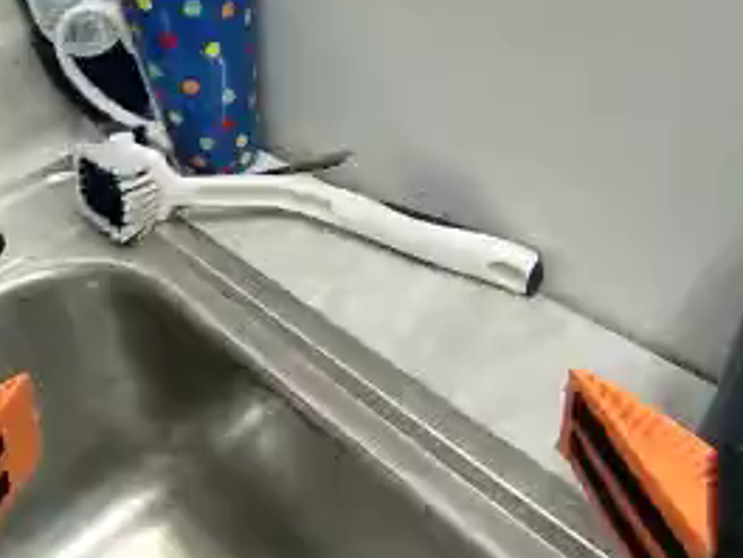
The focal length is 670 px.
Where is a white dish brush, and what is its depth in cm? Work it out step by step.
Pixel: (133, 190)
Edge pixels: (76, 182), (506, 239)
Apparent size = √((506 − 76)² + (239 − 182)²) = 434 px
Actual size ≈ 26.0 cm
Depth = focal length × actual size / apparent size = 670 × 26.0 / 434 = 40.1 cm
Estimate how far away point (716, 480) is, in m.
0.128
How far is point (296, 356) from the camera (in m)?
0.345
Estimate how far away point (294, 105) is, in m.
0.458
